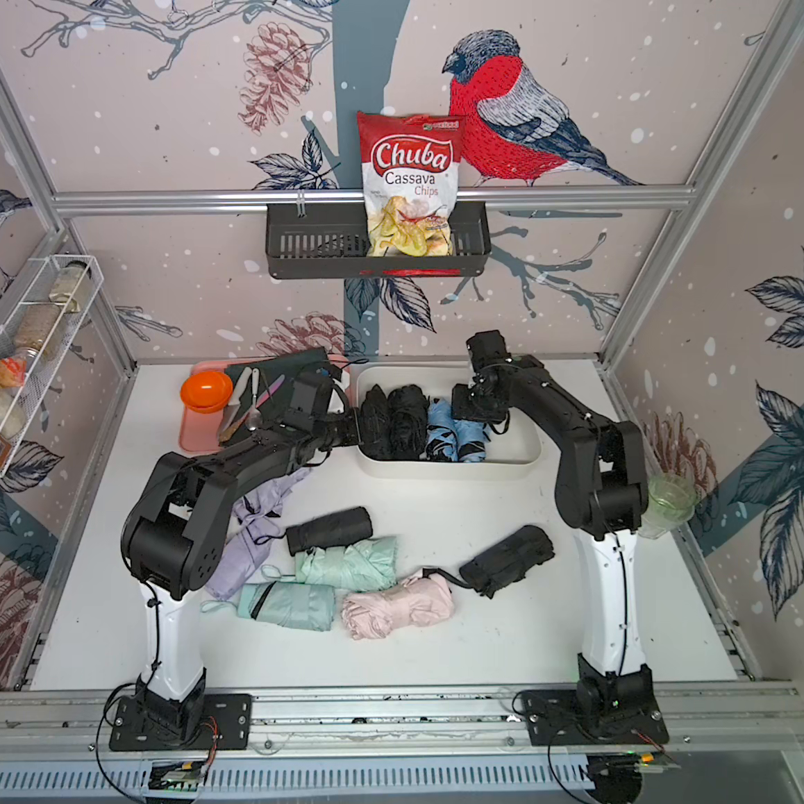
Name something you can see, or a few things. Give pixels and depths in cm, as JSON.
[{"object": "black loose umbrella", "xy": [411, 421], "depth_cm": 100.1}, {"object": "black folded umbrella", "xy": [374, 419], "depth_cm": 87.5}, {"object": "mint green folded umbrella", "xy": [371, 563], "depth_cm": 85.2}, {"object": "black sleeved umbrella", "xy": [505, 564], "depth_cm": 86.1}, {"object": "white wire spice rack", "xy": [37, 317], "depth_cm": 80.1}, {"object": "white handled knife", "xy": [235, 399], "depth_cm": 114.0}]
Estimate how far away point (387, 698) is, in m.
0.781
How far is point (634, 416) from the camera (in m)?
1.177
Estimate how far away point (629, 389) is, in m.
1.216
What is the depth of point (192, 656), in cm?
64.4
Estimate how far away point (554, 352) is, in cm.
127.5
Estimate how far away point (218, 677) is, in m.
0.807
